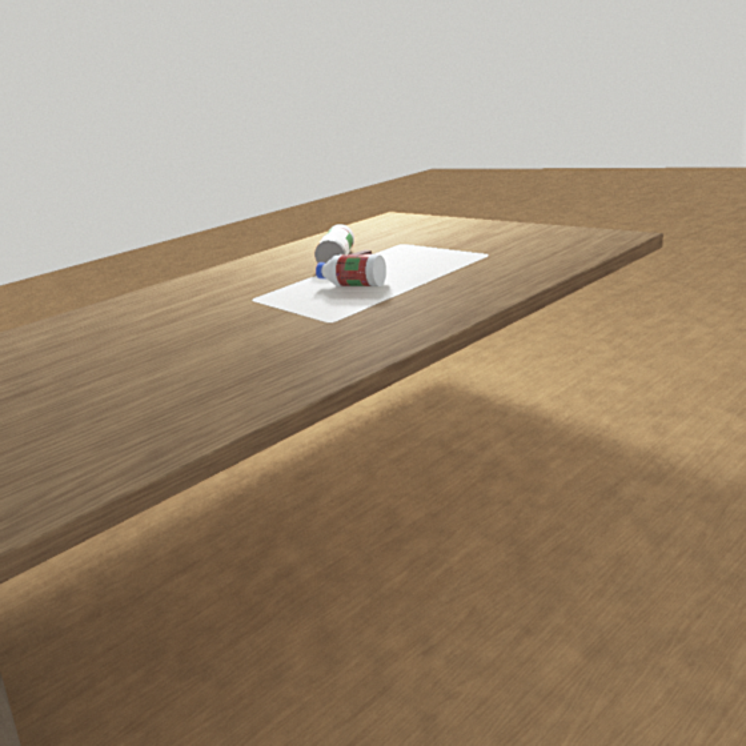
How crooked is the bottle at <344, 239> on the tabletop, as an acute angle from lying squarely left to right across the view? 83°
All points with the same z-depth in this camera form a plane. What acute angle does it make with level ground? 65°
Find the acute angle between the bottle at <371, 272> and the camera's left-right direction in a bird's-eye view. 26°
